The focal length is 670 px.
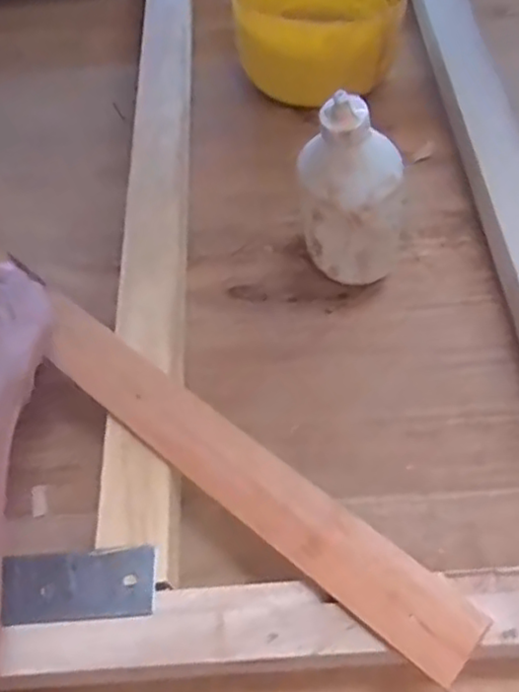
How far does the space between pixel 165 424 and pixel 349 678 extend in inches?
7.31

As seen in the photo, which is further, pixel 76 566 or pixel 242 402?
pixel 242 402

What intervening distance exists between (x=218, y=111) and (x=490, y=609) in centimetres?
51.3

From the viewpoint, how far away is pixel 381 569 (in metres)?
0.38

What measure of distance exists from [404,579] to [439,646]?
3.6 cm

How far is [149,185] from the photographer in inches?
22.34

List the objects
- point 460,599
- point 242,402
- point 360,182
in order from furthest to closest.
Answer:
point 242,402 → point 360,182 → point 460,599

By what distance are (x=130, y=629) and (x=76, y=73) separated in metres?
0.60

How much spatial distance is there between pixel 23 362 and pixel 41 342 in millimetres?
29

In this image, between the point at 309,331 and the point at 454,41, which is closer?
the point at 309,331

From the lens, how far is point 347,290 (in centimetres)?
53.9

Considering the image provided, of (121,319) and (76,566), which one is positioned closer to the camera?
(76,566)

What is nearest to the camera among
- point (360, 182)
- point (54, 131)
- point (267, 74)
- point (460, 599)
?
point (460, 599)

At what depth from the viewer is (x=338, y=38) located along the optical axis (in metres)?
0.57

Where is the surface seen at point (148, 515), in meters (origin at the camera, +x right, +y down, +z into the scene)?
(-0.068, 0.103, 0.413)

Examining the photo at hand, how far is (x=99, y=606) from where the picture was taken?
0.39 metres

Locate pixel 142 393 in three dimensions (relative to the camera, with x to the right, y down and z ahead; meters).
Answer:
(-0.079, 0.032, 0.453)

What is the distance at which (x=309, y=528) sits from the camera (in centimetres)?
39.1

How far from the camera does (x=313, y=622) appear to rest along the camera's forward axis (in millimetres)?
368

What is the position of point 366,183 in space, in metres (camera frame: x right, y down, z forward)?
(0.072, -0.109, 0.443)

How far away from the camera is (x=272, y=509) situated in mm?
399

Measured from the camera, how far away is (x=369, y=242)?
1.662 feet

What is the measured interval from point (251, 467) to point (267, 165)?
322 mm
